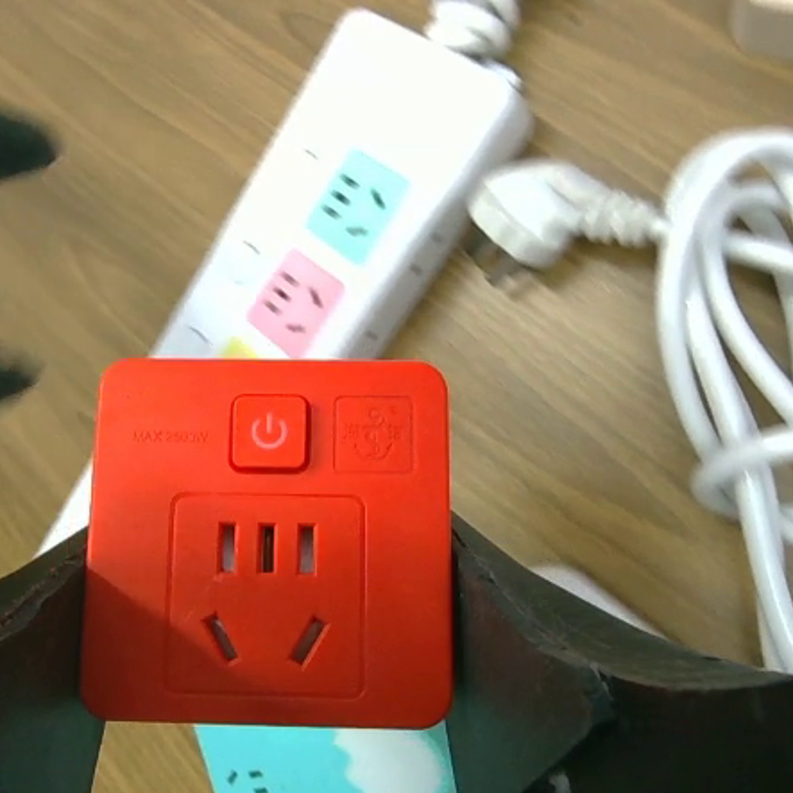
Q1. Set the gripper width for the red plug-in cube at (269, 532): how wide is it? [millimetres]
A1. 57 millimetres.

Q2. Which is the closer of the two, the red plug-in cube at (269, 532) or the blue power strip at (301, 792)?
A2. The red plug-in cube.

